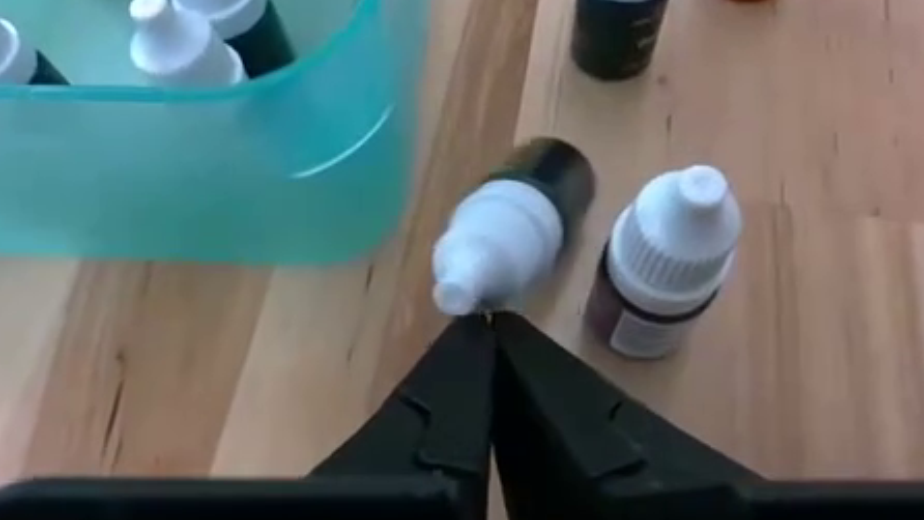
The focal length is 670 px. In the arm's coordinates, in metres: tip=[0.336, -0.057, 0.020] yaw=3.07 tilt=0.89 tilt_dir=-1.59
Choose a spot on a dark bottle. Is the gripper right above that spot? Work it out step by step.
Dark bottle: pixel (510, 224)
Spot straight below the gripper: (498, 346)
Gap right in the picture ≈ 0.002 m
Gap up in the picture ≈ 0.014 m
Picture right, in the arm's axes = (cos(yaw), sin(yaw)) = (cos(3.07), sin(3.07)) = (-0.997, 0.072)
Picture up, in the arm's axes = (-sin(yaw), cos(yaw)) = (-0.072, -0.997)
Move = gap right × picture right + gap up × picture up = 0.002 × (-0.997, 0.072) + 0.014 × (-0.072, -0.997) = (-0.003, -0.014) m
Target = tip + move = (0.336, -0.057) + (-0.003, -0.014) = (0.333, -0.071) m
Distance to move = √((-0.003)² + (-0.014)²) = 0.014 m
Lined up (within 0.02 m)? 0.014 < 0.02, so yes
